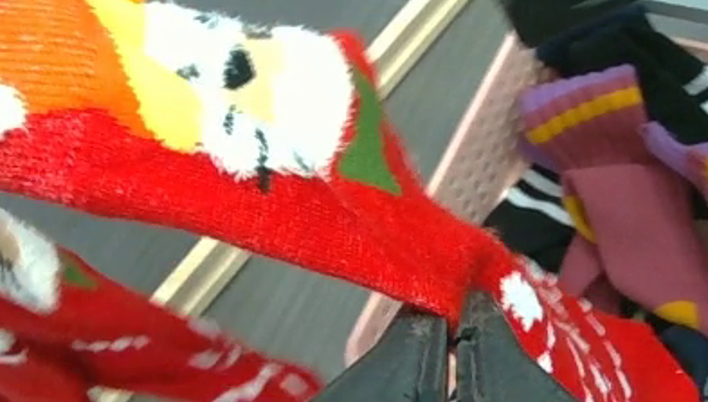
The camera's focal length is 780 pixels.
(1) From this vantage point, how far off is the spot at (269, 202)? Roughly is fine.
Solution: 116 millimeters
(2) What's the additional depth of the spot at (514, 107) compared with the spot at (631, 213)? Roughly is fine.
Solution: 87 millimeters
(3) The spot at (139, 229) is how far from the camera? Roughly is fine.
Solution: 649 millimeters
